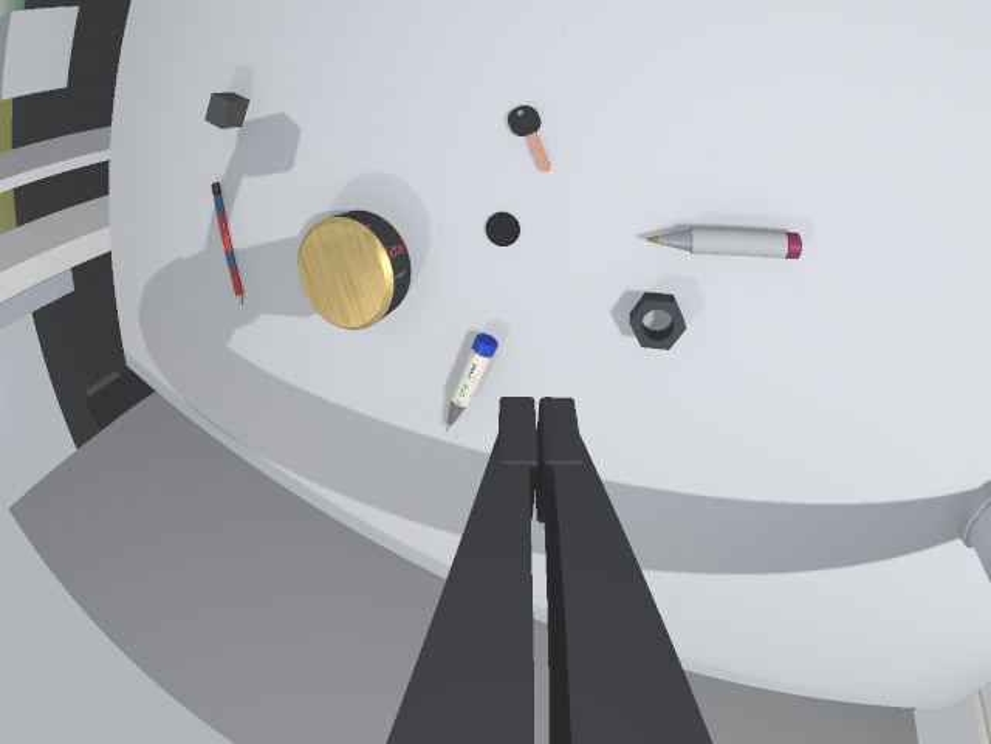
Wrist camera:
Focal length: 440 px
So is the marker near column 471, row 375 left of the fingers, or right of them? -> Left.
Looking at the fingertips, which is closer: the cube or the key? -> The key.
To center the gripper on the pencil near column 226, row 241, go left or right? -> Left.
